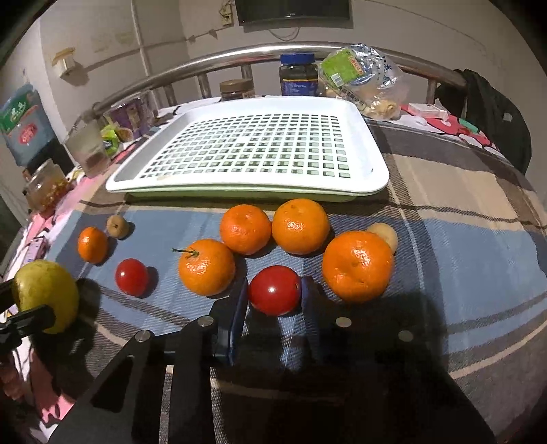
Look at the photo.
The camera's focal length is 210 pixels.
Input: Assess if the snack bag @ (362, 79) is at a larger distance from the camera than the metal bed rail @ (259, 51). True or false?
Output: False
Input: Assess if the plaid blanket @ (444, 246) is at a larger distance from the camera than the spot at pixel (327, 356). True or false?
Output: True
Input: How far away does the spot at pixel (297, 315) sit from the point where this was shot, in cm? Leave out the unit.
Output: 12.3
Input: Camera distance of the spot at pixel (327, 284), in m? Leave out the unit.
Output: 0.133
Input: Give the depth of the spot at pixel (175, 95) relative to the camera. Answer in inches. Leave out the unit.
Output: 22.0
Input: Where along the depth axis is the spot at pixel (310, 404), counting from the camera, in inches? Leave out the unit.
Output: 3.3
